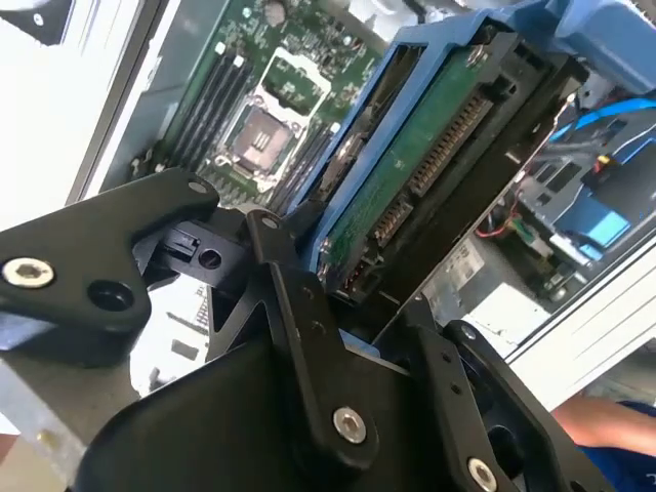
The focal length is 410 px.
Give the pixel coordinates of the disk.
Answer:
(431, 169)

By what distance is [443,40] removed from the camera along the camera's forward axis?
11.4 cm

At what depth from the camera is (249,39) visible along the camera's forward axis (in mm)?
415

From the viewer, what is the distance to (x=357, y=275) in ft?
0.369

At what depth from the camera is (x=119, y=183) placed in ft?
1.367

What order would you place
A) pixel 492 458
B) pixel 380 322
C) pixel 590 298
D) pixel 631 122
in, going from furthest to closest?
pixel 590 298 → pixel 631 122 → pixel 380 322 → pixel 492 458

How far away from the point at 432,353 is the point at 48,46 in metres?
0.540

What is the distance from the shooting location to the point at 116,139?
0.319m

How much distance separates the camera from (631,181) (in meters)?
0.378

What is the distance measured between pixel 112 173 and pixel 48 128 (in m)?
0.204

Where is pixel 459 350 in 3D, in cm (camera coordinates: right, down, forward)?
(3.8, 3.0, 11.4)

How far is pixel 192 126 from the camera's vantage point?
0.455m

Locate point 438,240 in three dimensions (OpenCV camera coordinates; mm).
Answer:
(29, -1, 106)

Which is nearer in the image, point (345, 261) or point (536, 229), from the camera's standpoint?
point (345, 261)

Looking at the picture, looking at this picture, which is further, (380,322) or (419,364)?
(380,322)

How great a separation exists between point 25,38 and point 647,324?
0.694 m

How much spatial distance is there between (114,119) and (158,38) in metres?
0.073

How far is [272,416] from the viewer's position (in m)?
0.069
